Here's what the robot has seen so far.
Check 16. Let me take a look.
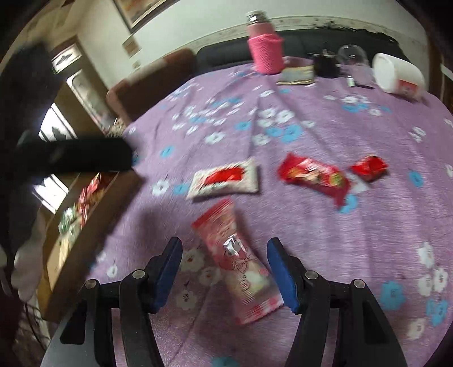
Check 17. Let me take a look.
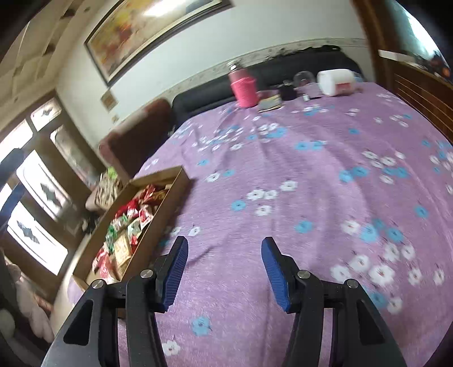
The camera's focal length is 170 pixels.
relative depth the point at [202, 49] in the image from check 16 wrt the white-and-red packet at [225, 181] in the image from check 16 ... 102.9 centimetres.
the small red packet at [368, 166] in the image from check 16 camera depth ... 11.2 centimetres.
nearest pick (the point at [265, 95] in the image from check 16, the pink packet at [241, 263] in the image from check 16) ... The pink packet at [241, 263] in the image from check 16.
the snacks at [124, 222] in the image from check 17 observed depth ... 32.2 centimetres.
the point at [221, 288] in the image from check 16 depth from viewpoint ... 11.3 centimetres.
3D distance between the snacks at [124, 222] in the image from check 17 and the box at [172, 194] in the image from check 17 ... 13.2 centimetres.
